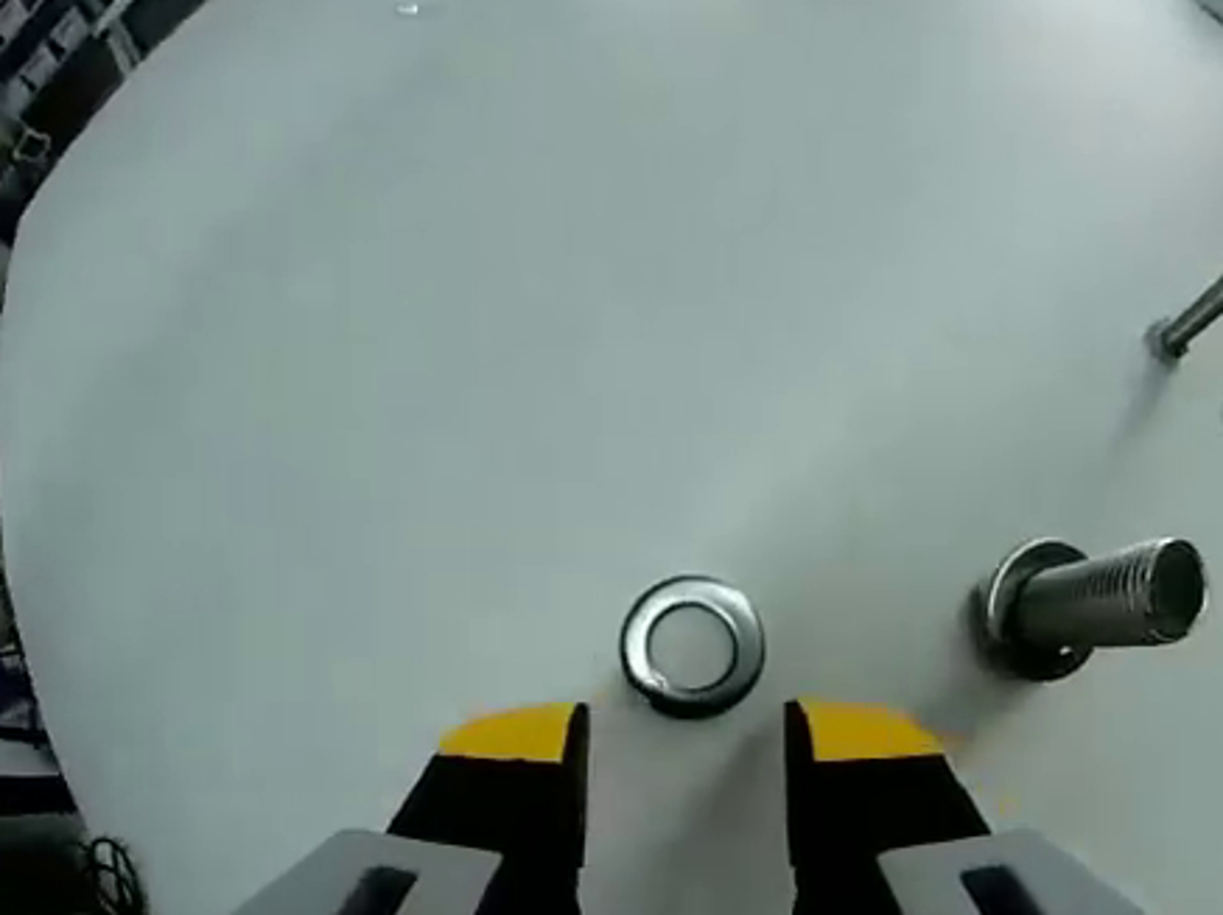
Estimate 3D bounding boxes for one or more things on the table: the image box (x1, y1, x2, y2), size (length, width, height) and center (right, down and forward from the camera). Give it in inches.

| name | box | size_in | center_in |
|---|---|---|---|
| large metal bolt | [977, 537, 1209, 680] | [1.3, 1.1, 2.7] | [3.7, 1.3, 3.7] |

